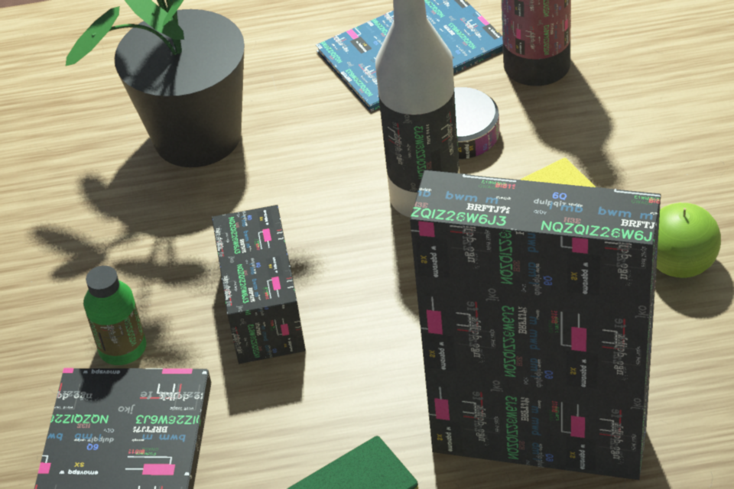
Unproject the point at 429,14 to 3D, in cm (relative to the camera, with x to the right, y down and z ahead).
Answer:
(7.3, -26.8, 197.5)

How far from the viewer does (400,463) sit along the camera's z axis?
1.519m

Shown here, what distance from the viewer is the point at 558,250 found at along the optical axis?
1.323 metres

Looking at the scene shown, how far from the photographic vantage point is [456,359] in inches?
57.25

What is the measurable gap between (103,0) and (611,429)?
913 millimetres

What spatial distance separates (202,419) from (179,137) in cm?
34.9

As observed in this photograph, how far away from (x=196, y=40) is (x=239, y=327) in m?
0.353

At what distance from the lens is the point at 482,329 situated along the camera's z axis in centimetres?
141.6

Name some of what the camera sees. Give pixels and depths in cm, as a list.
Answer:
- box (536, 319): 139.1 cm

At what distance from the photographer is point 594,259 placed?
1.321m

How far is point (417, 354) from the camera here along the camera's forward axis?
1.647 metres

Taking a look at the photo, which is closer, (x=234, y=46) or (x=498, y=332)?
(x=498, y=332)

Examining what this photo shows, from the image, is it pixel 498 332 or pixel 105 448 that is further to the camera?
pixel 105 448

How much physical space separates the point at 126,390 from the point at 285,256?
0.200 metres

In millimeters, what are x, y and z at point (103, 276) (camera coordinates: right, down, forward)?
(-250, 30, 1609)

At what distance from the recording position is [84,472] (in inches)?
61.33

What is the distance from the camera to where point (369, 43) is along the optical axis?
1.950 metres

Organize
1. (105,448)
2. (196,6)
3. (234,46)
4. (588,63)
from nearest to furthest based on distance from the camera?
(105,448) → (234,46) → (588,63) → (196,6)
